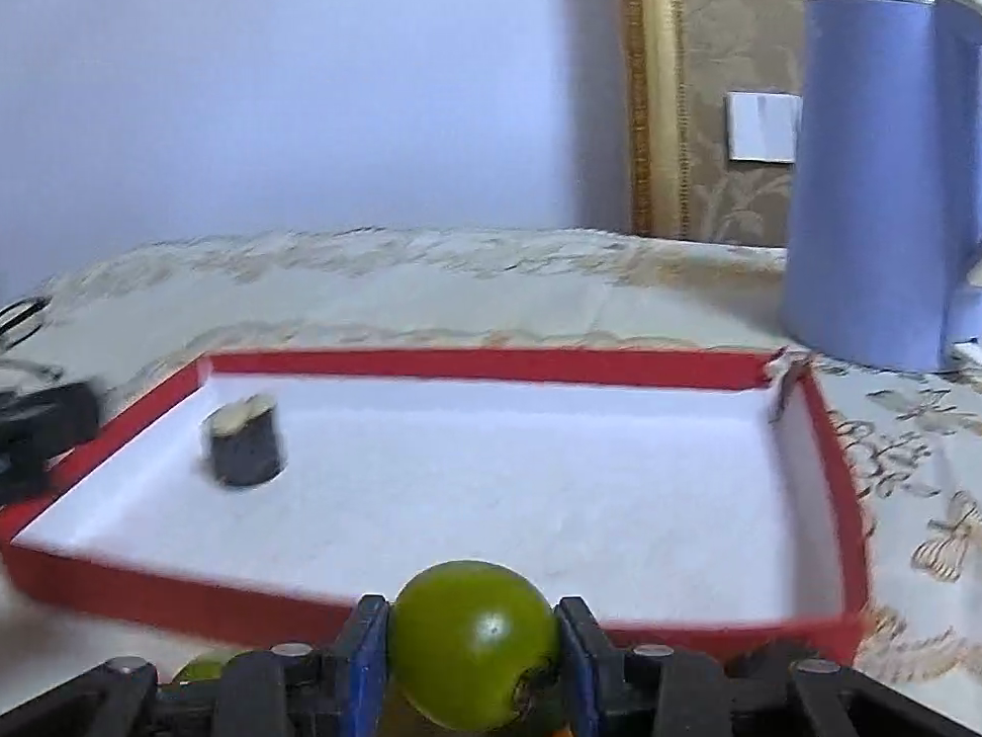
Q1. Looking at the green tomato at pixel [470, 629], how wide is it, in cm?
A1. about 2.9 centimeters

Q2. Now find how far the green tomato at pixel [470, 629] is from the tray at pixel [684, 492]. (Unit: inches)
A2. about 7.9 inches

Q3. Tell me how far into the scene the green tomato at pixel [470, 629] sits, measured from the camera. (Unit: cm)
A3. about 12.6 centimeters

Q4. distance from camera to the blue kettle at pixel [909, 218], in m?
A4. about 0.368 meters

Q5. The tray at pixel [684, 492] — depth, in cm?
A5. about 30.6 centimeters

